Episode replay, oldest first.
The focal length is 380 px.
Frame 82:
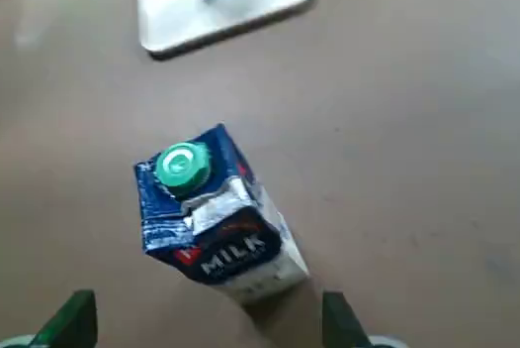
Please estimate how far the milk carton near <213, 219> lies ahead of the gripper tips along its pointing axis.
5.4 centimeters.

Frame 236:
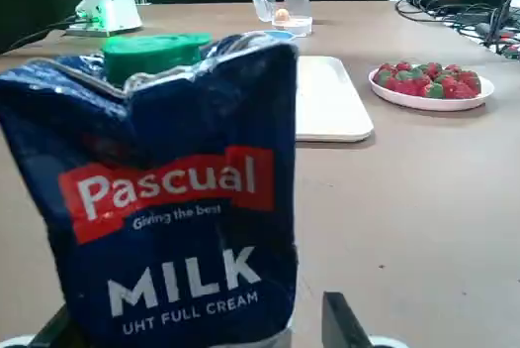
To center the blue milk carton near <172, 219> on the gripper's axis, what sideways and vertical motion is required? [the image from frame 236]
Left by 0.7 centimeters, up by 4.6 centimeters.

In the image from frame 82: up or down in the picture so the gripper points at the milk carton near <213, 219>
Up.

